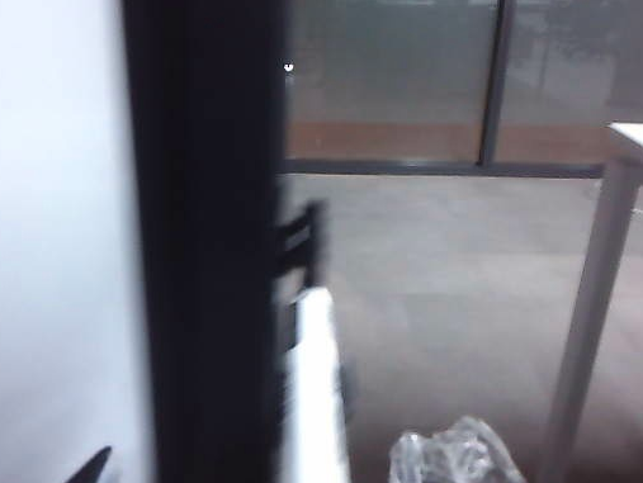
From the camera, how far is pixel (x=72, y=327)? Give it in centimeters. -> Approximately 15.3cm
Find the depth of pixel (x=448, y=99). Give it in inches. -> Approximately 93.2in
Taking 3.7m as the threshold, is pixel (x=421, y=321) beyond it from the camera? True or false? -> False
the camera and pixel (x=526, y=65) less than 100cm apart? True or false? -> False
